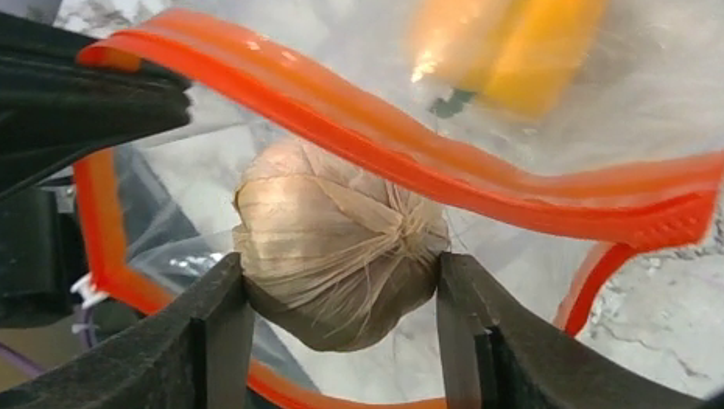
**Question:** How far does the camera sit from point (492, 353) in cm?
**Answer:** 9.4

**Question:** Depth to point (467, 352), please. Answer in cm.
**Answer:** 10.9

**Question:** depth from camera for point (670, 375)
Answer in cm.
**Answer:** 26.8

